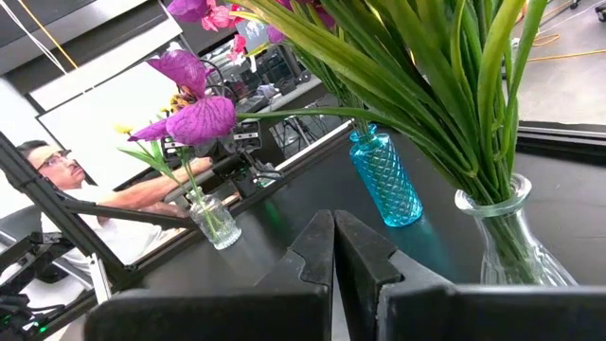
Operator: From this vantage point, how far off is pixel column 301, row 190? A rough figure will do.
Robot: The camera's distance to pixel column 301, row 190 comes out to 693 millimeters.
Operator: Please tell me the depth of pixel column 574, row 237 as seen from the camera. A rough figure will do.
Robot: From the lens, pixel column 574, row 237 is about 274 millimeters away.
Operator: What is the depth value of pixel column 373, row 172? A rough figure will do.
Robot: Pixel column 373, row 172 sits 385 millimeters from the camera.
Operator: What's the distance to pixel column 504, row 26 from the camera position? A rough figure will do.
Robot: The distance between the lens and pixel column 504, row 26 is 117 millimeters.
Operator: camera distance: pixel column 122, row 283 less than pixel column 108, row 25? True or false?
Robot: True
